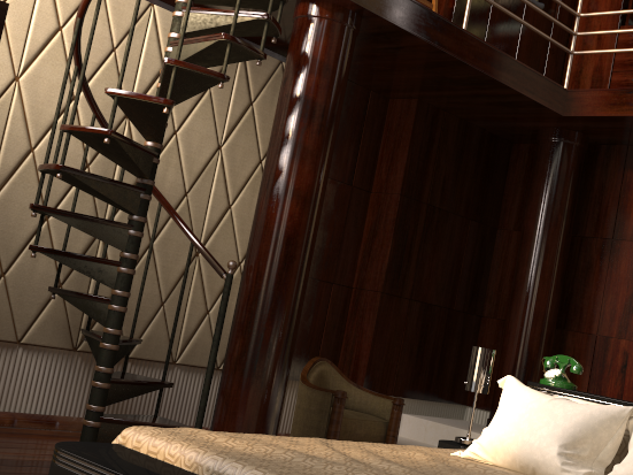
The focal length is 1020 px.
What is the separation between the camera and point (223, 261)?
561 centimetres

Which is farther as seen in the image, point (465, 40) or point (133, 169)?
point (465, 40)

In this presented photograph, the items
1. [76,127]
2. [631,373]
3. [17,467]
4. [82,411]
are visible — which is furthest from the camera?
[631,373]

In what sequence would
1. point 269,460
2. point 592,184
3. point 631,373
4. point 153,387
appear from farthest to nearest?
point 592,184, point 631,373, point 153,387, point 269,460

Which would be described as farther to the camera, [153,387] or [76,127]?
[153,387]

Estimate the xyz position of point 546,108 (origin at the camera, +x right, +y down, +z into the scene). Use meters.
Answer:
(1.34, -0.75, 5.87)

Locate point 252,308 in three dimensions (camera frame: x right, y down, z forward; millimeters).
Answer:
(-291, 323, 4664)

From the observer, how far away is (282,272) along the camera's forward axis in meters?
4.67

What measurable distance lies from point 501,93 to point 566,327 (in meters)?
1.64

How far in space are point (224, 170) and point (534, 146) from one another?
2.37m

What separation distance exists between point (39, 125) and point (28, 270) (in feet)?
2.21

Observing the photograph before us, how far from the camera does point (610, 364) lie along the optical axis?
6.15 meters

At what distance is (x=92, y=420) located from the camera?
4441 millimetres

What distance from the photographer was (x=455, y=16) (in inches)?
242

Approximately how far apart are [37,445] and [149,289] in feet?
3.66

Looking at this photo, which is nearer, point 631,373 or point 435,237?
point 631,373

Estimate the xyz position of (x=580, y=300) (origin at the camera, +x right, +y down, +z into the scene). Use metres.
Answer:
(1.67, 0.40, 6.38)

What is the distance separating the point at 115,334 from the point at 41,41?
4.61 feet

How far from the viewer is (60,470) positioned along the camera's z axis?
8.00ft

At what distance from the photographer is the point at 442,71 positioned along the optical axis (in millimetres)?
5544

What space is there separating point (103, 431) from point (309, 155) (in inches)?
59.9

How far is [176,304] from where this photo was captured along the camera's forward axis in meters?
5.42

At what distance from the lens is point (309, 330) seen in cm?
610
